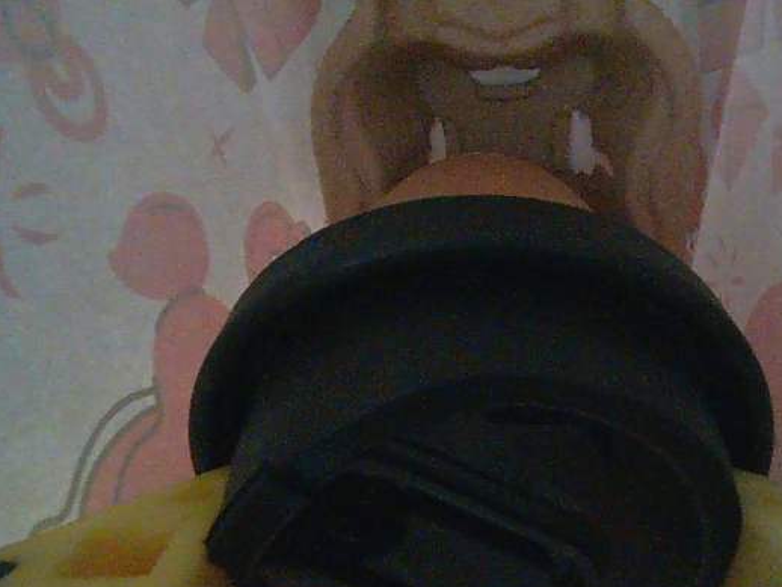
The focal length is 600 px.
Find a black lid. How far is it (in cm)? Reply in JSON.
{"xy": [482, 409], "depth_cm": 5.8}
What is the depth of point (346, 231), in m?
0.072
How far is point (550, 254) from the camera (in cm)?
6.6
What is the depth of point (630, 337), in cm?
6.6
